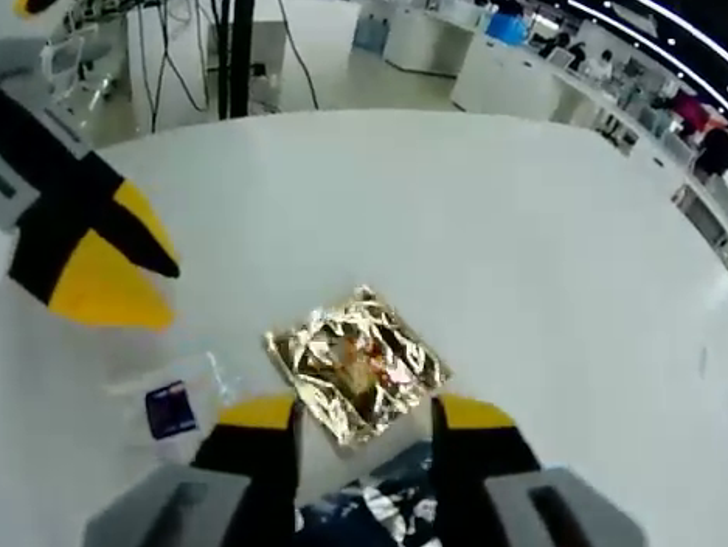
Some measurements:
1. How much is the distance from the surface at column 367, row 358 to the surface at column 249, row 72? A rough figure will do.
roughly 57 cm
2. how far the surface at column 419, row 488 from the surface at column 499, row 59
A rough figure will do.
roughly 278 cm
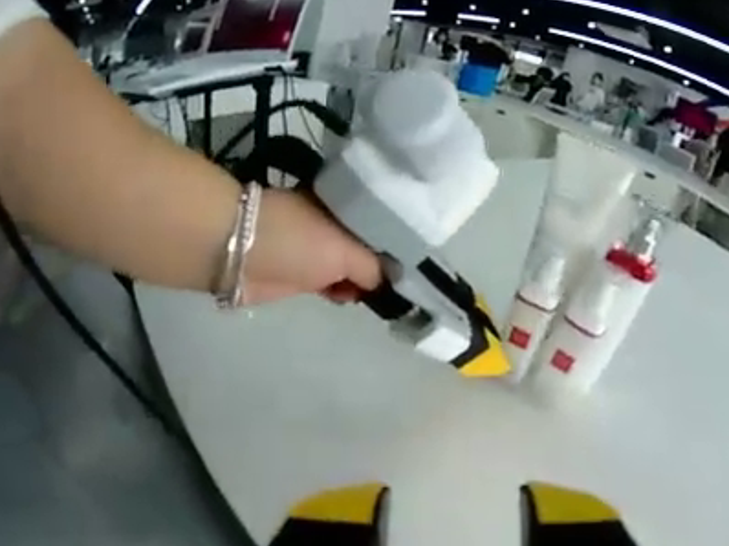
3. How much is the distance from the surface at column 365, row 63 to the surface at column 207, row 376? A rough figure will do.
roughly 445 cm
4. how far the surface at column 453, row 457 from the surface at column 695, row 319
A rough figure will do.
roughly 43 cm
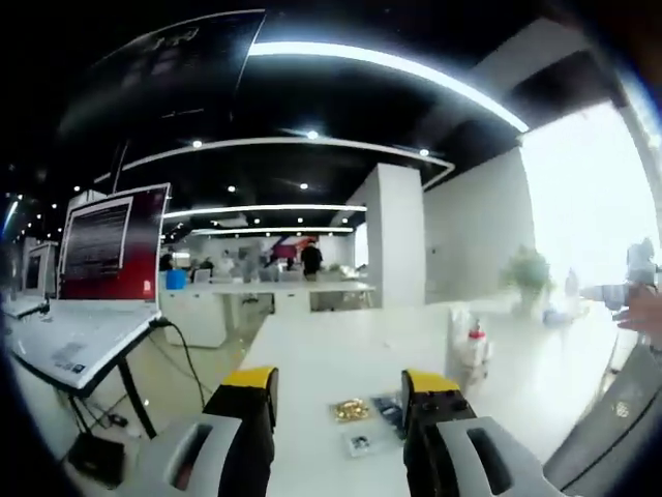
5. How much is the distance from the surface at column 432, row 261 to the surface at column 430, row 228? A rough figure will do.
roughly 59 cm
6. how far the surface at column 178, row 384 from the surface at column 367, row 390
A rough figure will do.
roughly 195 cm
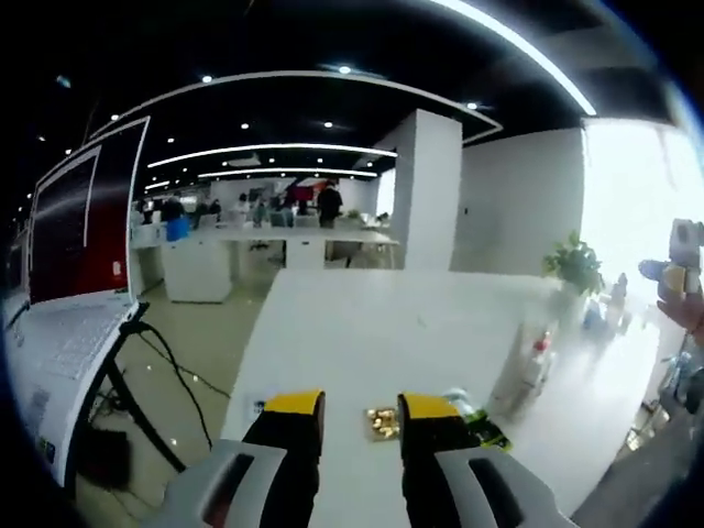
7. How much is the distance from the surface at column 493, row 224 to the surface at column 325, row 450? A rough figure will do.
roughly 327 cm
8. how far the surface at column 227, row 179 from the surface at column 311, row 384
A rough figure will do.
roughly 541 cm
